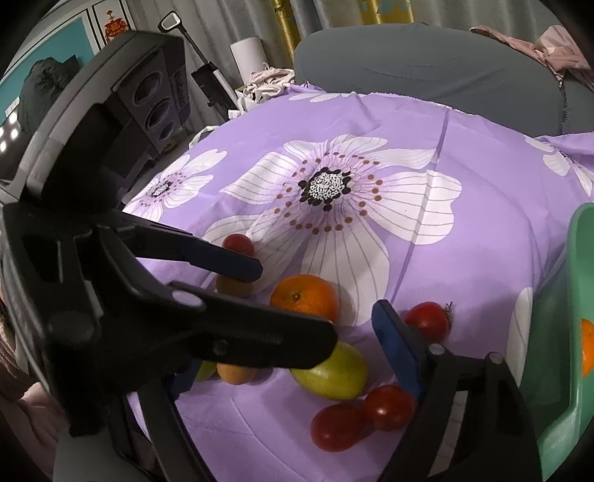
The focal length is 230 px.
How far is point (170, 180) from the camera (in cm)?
36.6
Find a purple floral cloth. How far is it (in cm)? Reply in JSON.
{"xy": [407, 201], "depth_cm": 16.9}
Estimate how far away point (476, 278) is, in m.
0.11
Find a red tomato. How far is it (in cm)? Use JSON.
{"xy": [339, 425], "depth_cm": 8.2}
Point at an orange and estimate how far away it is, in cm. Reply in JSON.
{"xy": [304, 293], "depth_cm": 12.5}
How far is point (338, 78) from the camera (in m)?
0.50
